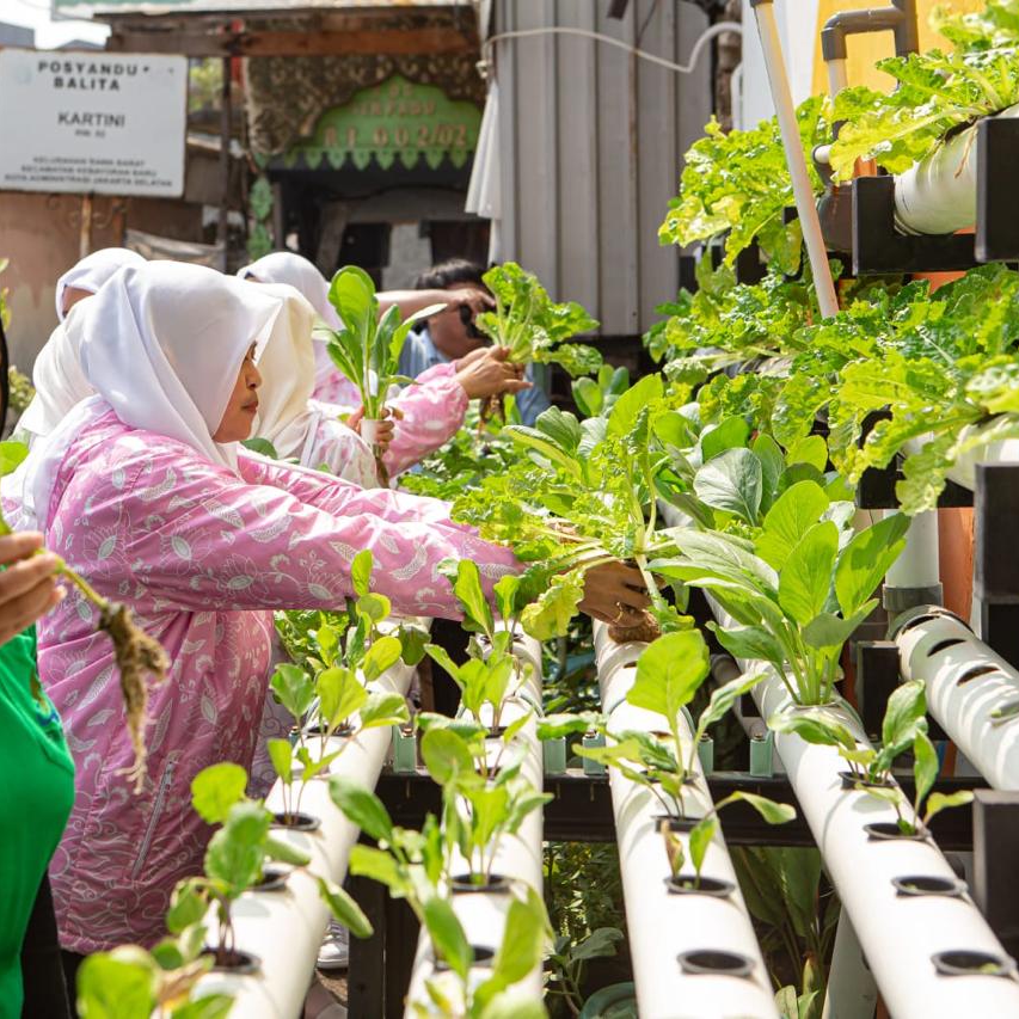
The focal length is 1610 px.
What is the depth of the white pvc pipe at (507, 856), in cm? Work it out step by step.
Edges: (521, 636), (521, 997)
Physical size: about 29.3 cm
Size in pixels = 997 - 636 = 361 px
Depth = focal length * physical size / size in pixels = 1610 * 29.3 / 361 = 130.7 cm
